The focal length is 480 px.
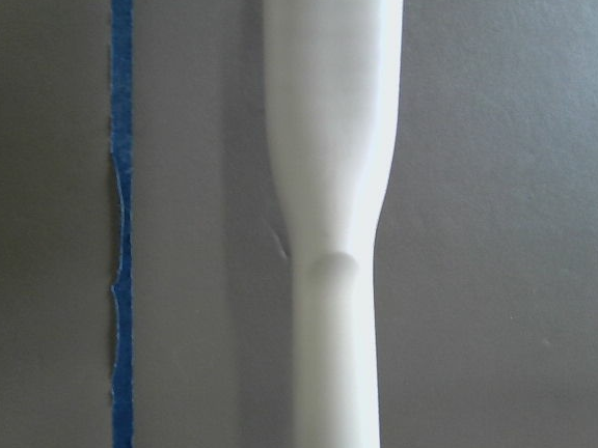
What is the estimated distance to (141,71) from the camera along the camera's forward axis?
0.737ft

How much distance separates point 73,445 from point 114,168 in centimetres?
13.8

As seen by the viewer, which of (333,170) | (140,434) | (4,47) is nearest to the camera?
(333,170)

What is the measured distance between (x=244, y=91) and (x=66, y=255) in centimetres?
11.6

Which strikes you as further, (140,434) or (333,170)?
(140,434)

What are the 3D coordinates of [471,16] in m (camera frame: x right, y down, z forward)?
(0.087, -0.105, 0.244)

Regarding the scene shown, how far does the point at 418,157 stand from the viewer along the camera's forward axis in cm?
24.6

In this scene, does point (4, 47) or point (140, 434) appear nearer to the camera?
point (4, 47)

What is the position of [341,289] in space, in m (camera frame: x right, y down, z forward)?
(0.011, 0.017, 0.122)

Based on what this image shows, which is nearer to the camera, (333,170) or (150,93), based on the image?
(333,170)

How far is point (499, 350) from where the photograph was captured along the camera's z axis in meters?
0.26

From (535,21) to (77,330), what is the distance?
10.91 inches

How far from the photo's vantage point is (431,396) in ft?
0.84

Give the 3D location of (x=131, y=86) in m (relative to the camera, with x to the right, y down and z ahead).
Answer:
(-0.079, -0.065, 0.224)

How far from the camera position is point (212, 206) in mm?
234

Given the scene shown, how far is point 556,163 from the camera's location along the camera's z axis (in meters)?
0.26

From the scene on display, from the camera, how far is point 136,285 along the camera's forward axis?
0.23 m

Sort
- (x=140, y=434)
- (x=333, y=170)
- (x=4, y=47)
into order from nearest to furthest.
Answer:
(x=333, y=170) < (x=4, y=47) < (x=140, y=434)

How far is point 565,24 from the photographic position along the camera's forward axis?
25.1 cm

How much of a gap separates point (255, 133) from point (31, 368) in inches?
6.19

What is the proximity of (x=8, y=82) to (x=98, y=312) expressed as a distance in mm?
115

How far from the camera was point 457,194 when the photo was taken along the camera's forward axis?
0.821ft

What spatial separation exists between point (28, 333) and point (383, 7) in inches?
8.32
